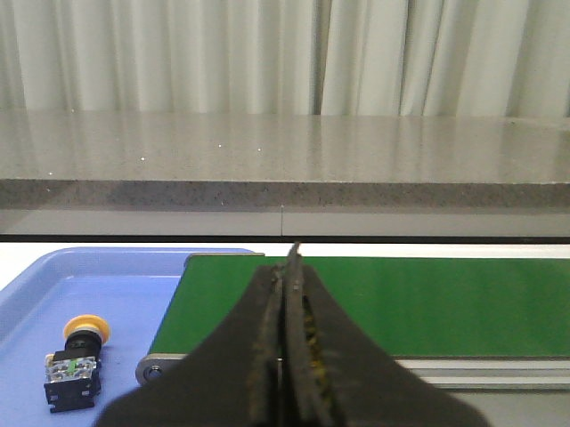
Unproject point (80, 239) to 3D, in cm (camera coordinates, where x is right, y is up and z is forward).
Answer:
(-29.5, -6.6, 63.3)

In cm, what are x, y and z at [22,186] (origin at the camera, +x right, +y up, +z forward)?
(-35.5, 1.0, 59.5)

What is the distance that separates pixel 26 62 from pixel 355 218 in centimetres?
89.8

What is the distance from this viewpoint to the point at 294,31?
103.2 centimetres

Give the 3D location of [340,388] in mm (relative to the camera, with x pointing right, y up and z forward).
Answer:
(8, -28, 63)

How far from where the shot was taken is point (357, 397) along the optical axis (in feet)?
0.199

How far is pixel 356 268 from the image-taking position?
0.428 m

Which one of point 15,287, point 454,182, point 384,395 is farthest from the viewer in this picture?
point 454,182

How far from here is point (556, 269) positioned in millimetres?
431

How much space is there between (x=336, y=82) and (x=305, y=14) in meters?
0.173

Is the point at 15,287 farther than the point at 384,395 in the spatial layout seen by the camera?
Yes

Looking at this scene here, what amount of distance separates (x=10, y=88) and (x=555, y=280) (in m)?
1.182

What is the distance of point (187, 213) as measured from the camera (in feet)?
2.047

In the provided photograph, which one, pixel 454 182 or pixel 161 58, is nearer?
pixel 454 182

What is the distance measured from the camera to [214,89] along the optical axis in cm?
108.1

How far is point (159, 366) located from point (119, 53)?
0.921 metres

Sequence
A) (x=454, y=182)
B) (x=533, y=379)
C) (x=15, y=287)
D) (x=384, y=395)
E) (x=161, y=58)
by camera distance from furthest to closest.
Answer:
(x=161, y=58) → (x=454, y=182) → (x=15, y=287) → (x=533, y=379) → (x=384, y=395)

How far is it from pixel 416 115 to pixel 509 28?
298 mm

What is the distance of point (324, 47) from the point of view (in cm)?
105.8

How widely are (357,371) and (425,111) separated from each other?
118.5cm

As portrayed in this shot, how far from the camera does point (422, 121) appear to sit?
110.4 cm

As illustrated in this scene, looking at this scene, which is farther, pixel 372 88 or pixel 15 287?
pixel 372 88

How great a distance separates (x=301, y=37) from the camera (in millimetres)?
1037
